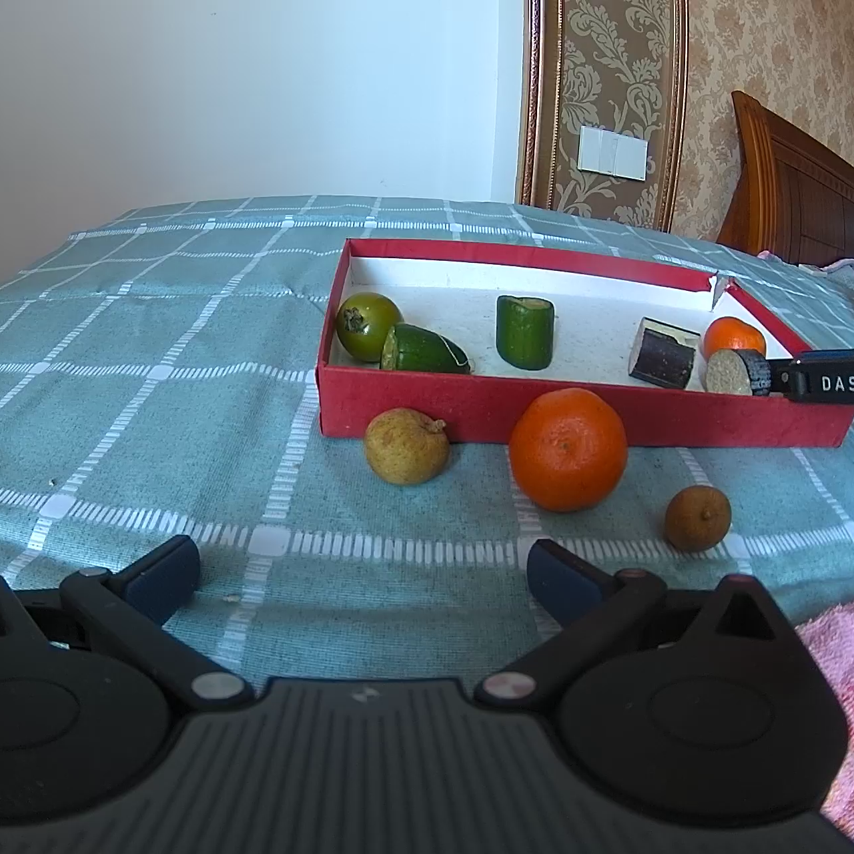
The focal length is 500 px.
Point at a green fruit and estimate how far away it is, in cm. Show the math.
Location: (367, 325)
Edges: (348, 353), (380, 294)
Apparent span = sqrt((380 - 348)^2 + (353 - 294)^2) = 67 px
True span ≈ 3.3 cm
Depth = focal length * true span / apparent span = 500 * 3.3 / 67 = 24.6 cm
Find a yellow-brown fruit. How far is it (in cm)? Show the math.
Location: (407, 445)
Edges: (363, 447), (450, 447)
Apparent span = 450 - 363 = 87 px
True span ≈ 3.1 cm
Depth = focal length * true span / apparent span = 500 * 3.1 / 87 = 17.8 cm
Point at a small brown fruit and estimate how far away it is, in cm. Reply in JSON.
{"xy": [698, 517], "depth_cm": 14.2}
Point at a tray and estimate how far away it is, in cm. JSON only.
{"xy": [444, 408], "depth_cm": 18.9}
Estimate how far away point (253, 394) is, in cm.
23.4
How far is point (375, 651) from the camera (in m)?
0.129
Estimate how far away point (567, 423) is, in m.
0.157
